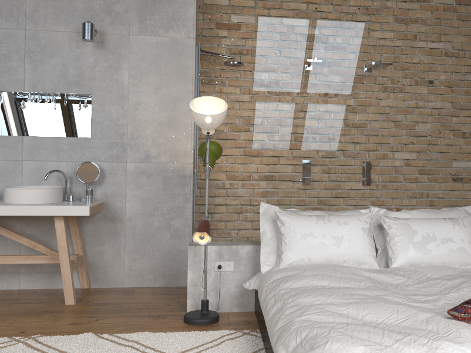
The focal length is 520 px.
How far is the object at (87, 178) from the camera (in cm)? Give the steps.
Opposite edges: (94, 162), (84, 200)
Real size ≈ 33.5 cm
Apparent size = sqrt((94 - 84)^2 + (200 - 162)^2) = 39 px
Depth = focal length * real size / apparent size = 520 * 33.5 / 39 = 446.7 cm
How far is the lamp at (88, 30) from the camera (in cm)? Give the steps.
Opposite edges: (89, 21), (89, 41)
Real size ≈ 17.5 cm
Apparent size = 41 - 21 = 20 px
Depth = focal length * real size / apparent size = 520 * 17.5 / 20 = 455.0 cm
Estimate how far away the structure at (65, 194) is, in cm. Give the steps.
Opposite edges: (46, 173), (73, 200)
Real size ≈ 32.1 cm
Apparent size = sqrt((73 - 46)^2 + (200 - 173)^2) = 38 px
Depth = focal length * real size / apparent size = 520 * 32.1 / 38 = 439.3 cm
